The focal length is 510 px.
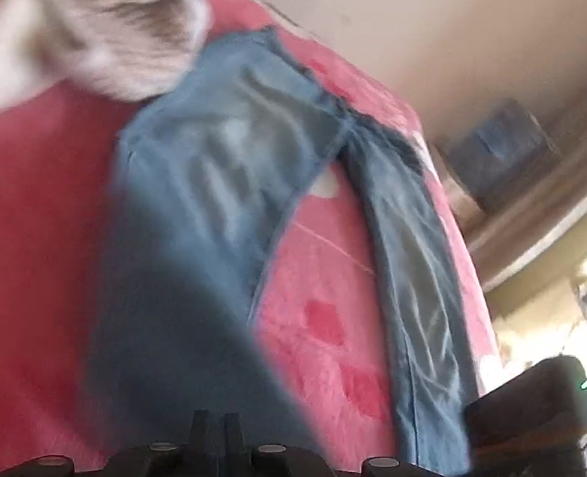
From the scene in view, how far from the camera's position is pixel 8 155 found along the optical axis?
261 millimetres

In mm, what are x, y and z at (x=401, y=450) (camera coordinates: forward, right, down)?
(355, 85, 155)

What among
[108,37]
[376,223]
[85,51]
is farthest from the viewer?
[376,223]

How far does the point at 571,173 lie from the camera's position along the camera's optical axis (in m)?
1.62

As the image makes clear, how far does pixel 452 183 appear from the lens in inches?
68.50

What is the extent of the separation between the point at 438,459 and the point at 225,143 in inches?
12.47

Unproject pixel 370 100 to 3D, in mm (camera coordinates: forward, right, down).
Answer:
(905, 144, -253)

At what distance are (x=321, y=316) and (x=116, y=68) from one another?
23.0 centimetres

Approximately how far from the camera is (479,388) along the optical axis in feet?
1.64

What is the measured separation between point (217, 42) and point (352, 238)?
0.856ft

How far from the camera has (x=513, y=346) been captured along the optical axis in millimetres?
2128

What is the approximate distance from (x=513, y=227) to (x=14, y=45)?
1811 mm

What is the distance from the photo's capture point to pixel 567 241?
1848 mm

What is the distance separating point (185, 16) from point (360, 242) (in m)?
0.27

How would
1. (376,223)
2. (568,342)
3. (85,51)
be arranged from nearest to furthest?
1. (85,51)
2. (376,223)
3. (568,342)

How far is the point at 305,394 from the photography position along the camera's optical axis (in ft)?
1.06

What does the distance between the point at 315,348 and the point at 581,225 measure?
73.12 inches

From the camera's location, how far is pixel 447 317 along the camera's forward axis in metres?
0.53

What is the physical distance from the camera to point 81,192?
28.5cm

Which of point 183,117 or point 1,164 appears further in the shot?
point 183,117

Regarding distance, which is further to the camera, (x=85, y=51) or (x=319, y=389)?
(x=319, y=389)

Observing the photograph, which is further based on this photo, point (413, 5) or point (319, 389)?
point (413, 5)

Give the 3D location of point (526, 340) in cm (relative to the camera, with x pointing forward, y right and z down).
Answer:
(210.4, 106.3, 41.8)
